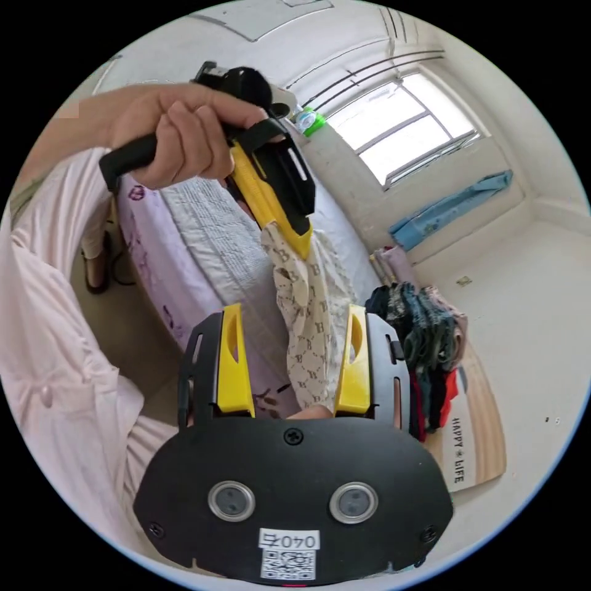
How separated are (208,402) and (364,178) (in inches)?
90.10

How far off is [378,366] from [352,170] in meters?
2.285

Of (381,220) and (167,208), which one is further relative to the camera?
(381,220)

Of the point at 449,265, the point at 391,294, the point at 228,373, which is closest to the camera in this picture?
the point at 228,373

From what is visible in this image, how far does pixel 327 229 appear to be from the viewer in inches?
37.55

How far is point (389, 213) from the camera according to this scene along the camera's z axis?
1661 mm

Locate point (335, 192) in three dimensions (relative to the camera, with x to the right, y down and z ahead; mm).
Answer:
(457, -1296, 1774)

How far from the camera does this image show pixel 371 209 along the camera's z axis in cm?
171.9

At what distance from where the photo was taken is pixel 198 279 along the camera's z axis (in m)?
0.271

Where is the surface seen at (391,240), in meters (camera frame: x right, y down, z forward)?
(1.112, -0.732, 1.767)

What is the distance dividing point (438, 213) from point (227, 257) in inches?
81.84

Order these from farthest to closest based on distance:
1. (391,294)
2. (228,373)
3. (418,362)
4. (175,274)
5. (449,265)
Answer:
(449,265) > (391,294) > (418,362) > (175,274) > (228,373)

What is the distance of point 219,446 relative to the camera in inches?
1.56

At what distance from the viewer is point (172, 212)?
0.869 ft

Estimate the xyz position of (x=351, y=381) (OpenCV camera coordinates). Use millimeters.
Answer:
(24, 33, 67)

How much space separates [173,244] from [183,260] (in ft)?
0.128

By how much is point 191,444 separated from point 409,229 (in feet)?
7.039

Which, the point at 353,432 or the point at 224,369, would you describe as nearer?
the point at 353,432

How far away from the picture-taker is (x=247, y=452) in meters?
0.039

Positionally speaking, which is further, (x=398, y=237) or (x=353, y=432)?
(x=398, y=237)

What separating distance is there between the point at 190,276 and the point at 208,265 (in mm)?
40

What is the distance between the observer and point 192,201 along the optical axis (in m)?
0.305

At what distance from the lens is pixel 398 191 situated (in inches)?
59.73
